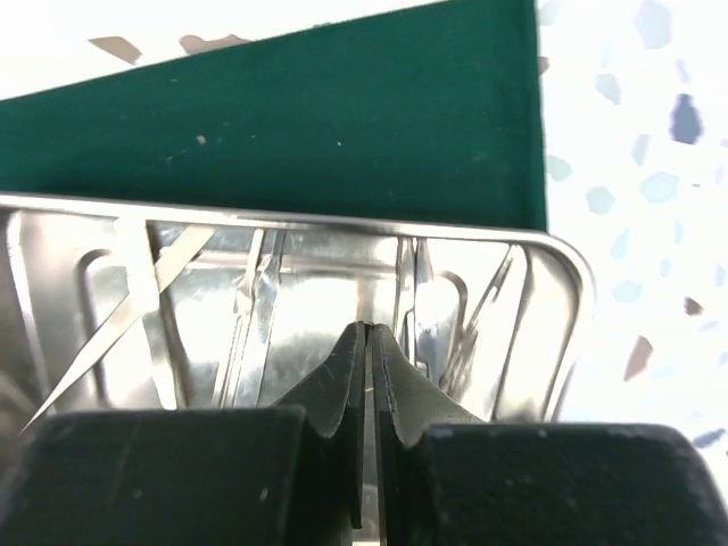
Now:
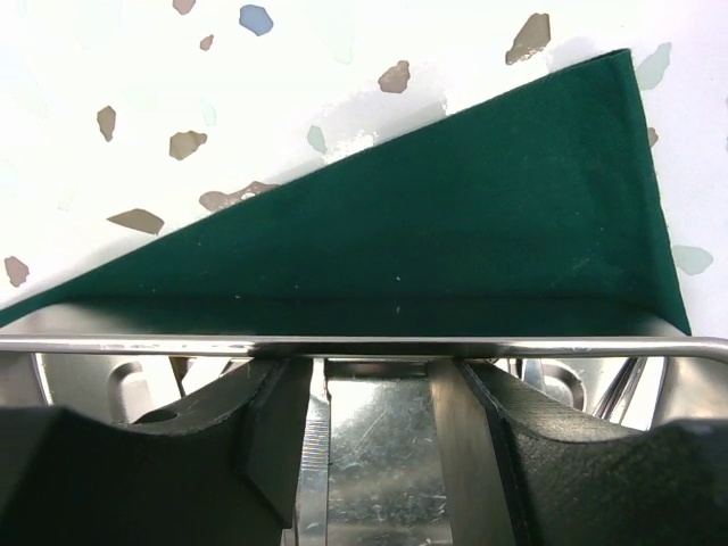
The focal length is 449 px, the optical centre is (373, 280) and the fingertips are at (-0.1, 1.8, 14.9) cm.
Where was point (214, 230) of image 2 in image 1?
[189, 70]
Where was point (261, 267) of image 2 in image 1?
[224, 109]
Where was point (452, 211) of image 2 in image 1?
[391, 90]
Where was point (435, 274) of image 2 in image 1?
[369, 144]
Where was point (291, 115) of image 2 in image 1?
out of view
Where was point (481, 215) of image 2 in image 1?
[412, 99]
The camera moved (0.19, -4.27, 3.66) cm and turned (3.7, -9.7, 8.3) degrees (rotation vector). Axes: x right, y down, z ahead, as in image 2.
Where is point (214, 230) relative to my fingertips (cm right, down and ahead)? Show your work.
Match in image 1: (189, 70)
Lens distortion: small
With the camera's turn undone = (189, 70) rotated by (-3.7, 9.7, -8.3) degrees = (252, 136)
Disparity in y = 136 - 230 = -94 px
Pixels from centre = 136 - 280 = -144 px
Depth = (focal length · move down - pixels from centre · move ahead) / disparity = (449 · (-4.27) - (-144) · 3.66) / (-94) = (-1917.23 - (-527.04)) / (-94) = -1390.19 / (-94) = 14.8 cm
Right of the camera = (x - centre x) · depth / focal length = (214 - 373) · 14.8 / 449 = -5.2 cm
Down from the camera = (y - centre y) · depth / focal length = (230 - 280) · 14.8 / 449 = -1.6 cm
From the fingertips = (right, down, depth) - fingertips = (-5.2, -1.6, 14.8) - (-0.1, 1.8, 14.9) = (-5.1, -3.4, -0.1) cm
Between the fingers? no
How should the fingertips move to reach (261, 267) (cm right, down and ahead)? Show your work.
Match in image 1: (224, 109)
Lens distortion: small
With the camera's turn undone = (224, 109) rotated by (-3.7, 9.7, -8.3) degrees = (287, 164)
Disparity in y = 164 - 267 = -103 px
Pixels from centre = 164 - 280 = -116 px
Depth = (focal length · move down - pixels from centre · move ahead) / disparity = (449 · (-4.27) - (-116) · 3.66) / (-103) = (-1917.23 - (-424.56)) / (-103) = -1492.67 / (-103) = 14.5 cm
Right of the camera = (x - centre x) · depth / focal length = (261 - 373) · 14.5 / 449 = -3.6 cm
Down from the camera = (y - centre y) · depth / focal length = (267 - 280) · 14.5 / 449 = -0.4 cm
From the fingertips = (right, down, depth) - fingertips = (-3.6, -0.4, 14.5) - (-0.1, 1.8, 14.9) = (-3.5, -2.2, -0.4) cm
Between the fingers? maybe
